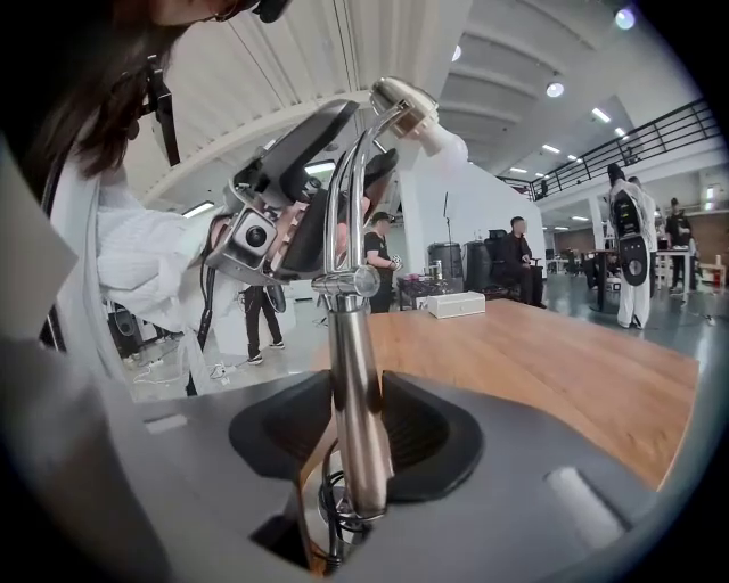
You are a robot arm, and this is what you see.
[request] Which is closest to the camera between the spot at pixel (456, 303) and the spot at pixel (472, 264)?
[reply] The spot at pixel (456, 303).
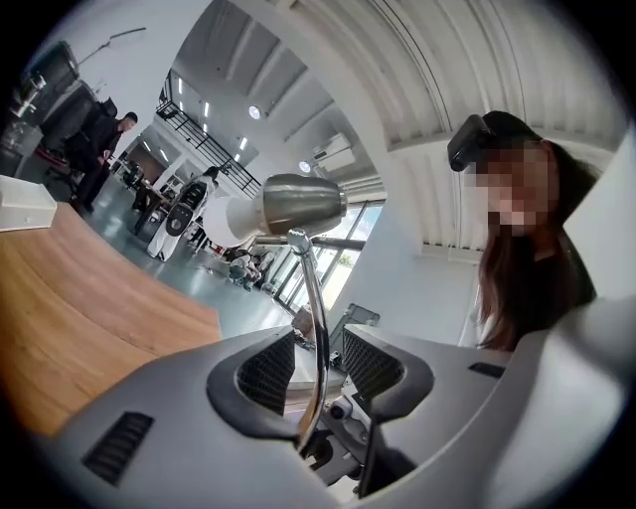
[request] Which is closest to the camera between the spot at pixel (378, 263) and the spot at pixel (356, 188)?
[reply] The spot at pixel (378, 263).
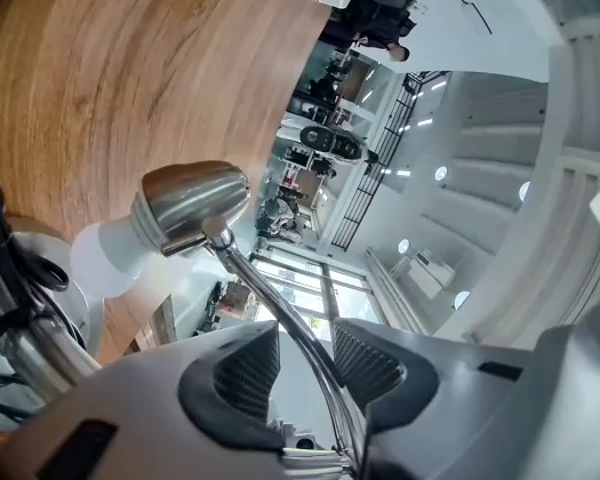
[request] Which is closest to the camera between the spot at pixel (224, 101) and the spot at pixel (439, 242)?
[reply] The spot at pixel (224, 101).
